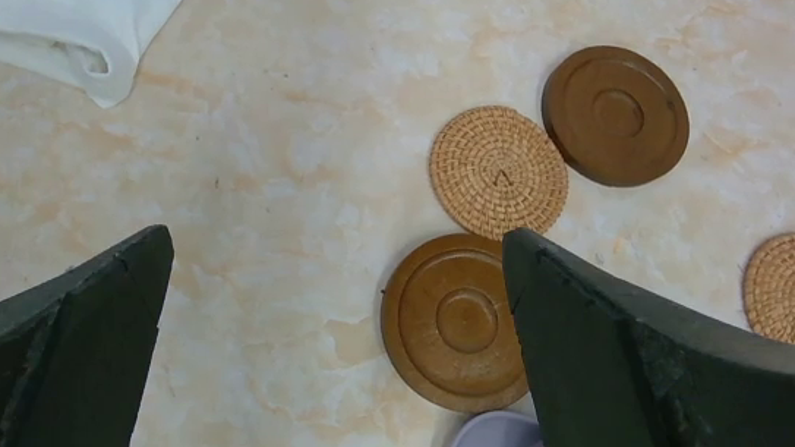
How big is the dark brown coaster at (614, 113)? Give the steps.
True span: about 10.8 cm
Edge pixels: (574, 53), (657, 177)
Apparent span = sqrt((657 - 574)^2 + (177 - 53)^2) = 149 px
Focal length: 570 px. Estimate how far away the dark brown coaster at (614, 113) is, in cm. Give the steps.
Depth = focal length * true span / apparent span = 570 * 10.8 / 149 = 41.3 cm
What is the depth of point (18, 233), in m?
0.354
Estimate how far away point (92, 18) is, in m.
0.380
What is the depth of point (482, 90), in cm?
42.1
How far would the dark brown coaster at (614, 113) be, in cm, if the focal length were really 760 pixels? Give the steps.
Depth = focal length * true span / apparent span = 760 * 10.8 / 149 = 55.1 cm
